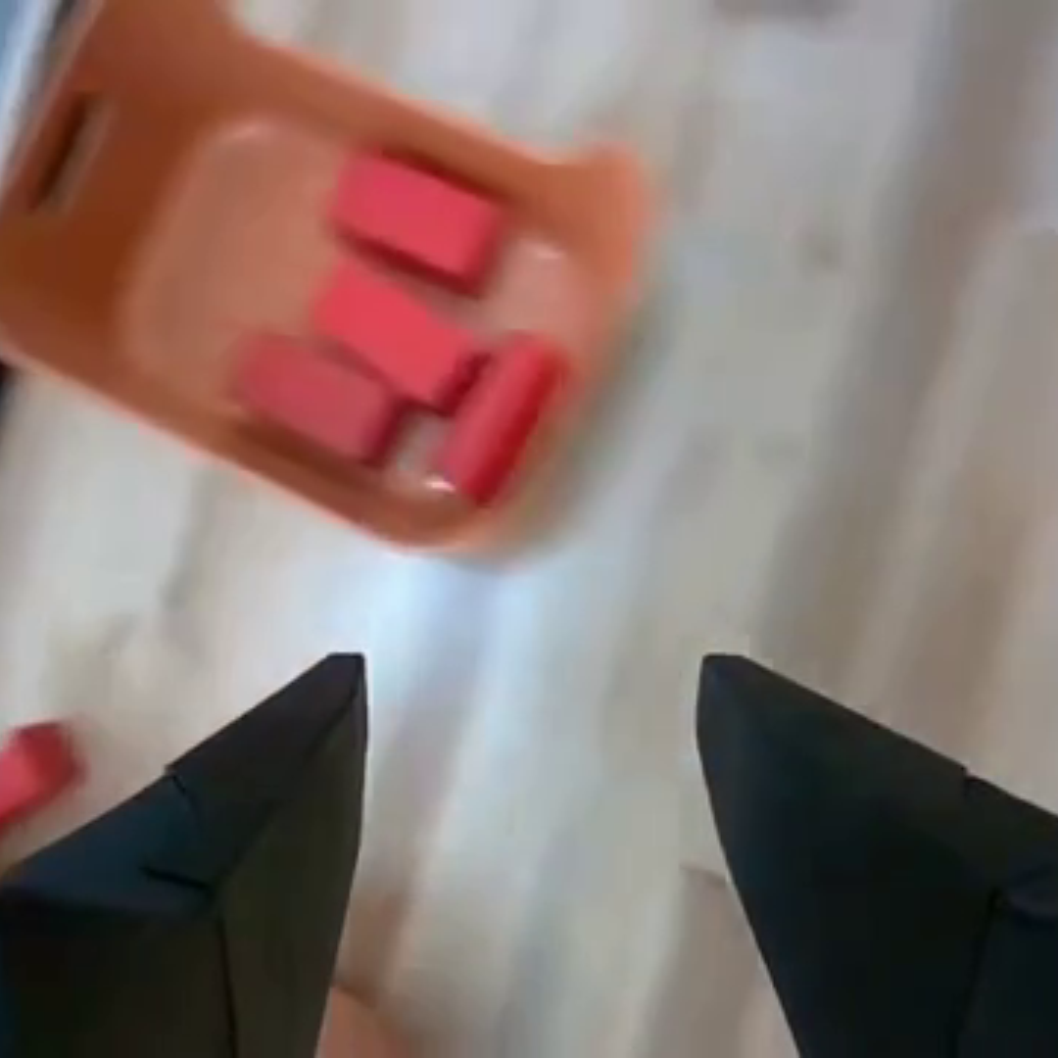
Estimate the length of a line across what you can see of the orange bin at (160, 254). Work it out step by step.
True size ≈ 22.1 cm
Edges: (16, 165), (603, 381)
Size in the image = √((603 − 16)² + (381 − 165)²) = 625 px
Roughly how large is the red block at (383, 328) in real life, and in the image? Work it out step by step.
True size ≈ 6.1 cm
Edges: (326, 289), (462, 382)
Size in the image = √((462 − 326)² + (382 − 289)²) = 165 px
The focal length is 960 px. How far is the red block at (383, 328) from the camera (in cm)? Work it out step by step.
Distance from the camera = focal length × true size ÷ size in the image = 960 × 6.1 ÷ 165 = 35.5 cm
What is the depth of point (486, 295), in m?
0.36
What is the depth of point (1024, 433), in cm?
33.9
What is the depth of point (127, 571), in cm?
38.5
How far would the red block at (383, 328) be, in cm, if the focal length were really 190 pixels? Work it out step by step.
Distance from the camera = focal length × true size ÷ size in the image = 190 × 6.1 ÷ 165 = 7.0 cm
